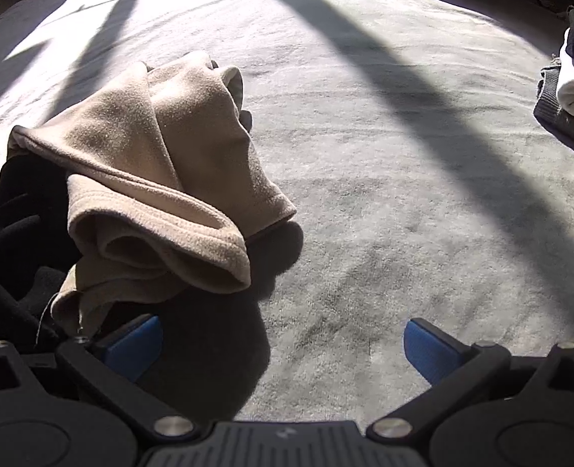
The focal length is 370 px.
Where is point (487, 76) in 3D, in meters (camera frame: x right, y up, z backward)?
(0.215, 0.167, -0.334)

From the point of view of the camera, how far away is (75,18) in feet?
2.209

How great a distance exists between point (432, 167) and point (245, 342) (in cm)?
17.0

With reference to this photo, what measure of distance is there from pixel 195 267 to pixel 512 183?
0.711ft

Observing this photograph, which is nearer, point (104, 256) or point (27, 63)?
point (104, 256)

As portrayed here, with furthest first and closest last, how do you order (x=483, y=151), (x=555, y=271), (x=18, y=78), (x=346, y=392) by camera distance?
1. (x=18, y=78)
2. (x=483, y=151)
3. (x=555, y=271)
4. (x=346, y=392)

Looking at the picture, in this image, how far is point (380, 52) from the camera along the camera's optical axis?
0.373 m

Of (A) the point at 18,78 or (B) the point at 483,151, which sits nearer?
(B) the point at 483,151

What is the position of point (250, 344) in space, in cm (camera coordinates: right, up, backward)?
(-1.7, -5.1, -16.8)

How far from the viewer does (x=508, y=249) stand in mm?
191

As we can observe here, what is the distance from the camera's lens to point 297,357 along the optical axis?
0.163m

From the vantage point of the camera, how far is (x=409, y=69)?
343mm

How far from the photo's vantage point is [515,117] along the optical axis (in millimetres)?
284

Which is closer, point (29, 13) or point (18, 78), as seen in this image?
point (18, 78)

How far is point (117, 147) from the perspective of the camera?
7.65 inches

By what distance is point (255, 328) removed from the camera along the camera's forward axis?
17.3 centimetres

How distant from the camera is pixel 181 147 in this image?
200 millimetres

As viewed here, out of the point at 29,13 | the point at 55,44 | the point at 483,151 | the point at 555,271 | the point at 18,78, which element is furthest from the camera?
the point at 29,13

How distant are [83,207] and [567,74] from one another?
37.0 centimetres

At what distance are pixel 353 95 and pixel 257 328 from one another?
22.7 cm

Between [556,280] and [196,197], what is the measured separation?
0.211 meters

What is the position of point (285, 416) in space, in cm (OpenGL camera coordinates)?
(-0.1, -7.7, -14.6)

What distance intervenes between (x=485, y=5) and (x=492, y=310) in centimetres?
64.0
